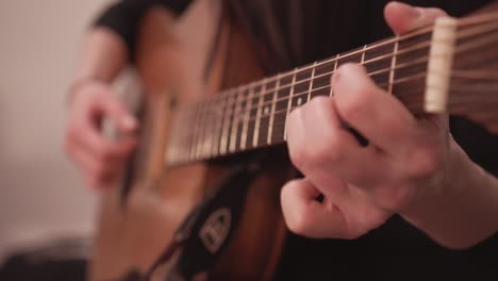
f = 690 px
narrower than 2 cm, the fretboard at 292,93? No
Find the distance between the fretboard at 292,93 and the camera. Approx. 45.2 cm
